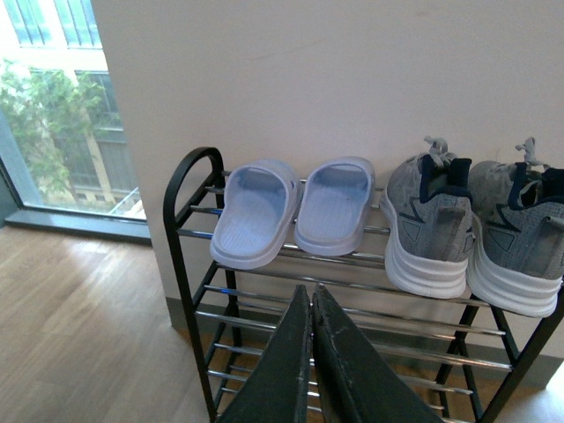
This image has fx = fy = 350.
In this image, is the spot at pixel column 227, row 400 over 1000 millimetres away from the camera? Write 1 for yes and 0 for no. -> 0
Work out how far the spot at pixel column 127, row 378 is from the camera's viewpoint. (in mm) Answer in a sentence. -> Seen from the camera, the spot at pixel column 127, row 378 lies at a depth of 883 millimetres.
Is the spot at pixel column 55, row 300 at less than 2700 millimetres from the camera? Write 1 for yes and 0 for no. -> 1
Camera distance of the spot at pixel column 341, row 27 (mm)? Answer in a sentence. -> In camera coordinates, the spot at pixel column 341, row 27 has a depth of 454 millimetres.
